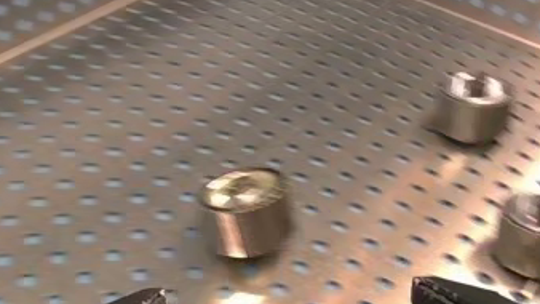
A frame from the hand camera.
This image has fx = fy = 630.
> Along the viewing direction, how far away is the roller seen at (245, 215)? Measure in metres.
Approx. 0.240 metres.
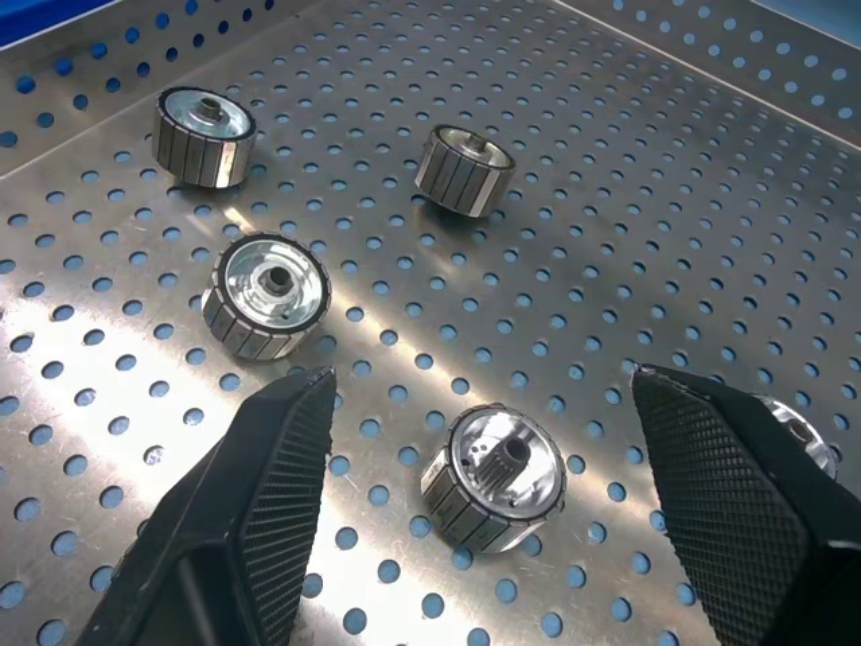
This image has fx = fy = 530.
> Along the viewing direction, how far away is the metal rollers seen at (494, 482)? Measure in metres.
Approx. 0.145 metres.
